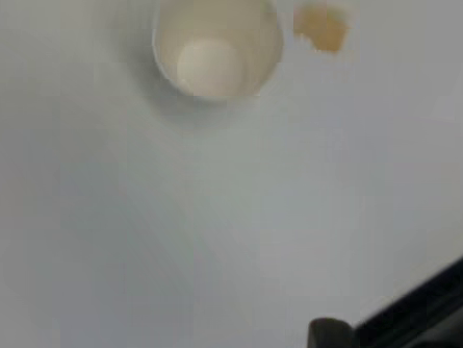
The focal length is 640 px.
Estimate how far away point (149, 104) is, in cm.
55.8
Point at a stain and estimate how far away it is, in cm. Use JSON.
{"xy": [319, 22], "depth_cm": 56.5}
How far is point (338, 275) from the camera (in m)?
0.561
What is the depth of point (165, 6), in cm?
53.3
